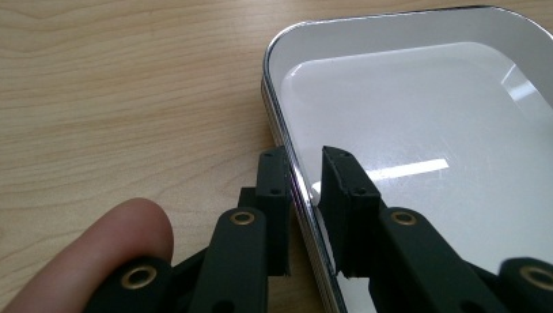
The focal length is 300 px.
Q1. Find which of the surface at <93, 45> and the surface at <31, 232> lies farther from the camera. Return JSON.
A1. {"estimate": "surface at <93, 45>"}

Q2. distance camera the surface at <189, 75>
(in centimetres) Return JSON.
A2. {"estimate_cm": 15.1}

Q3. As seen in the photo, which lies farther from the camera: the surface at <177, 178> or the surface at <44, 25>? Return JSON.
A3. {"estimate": "surface at <44, 25>"}

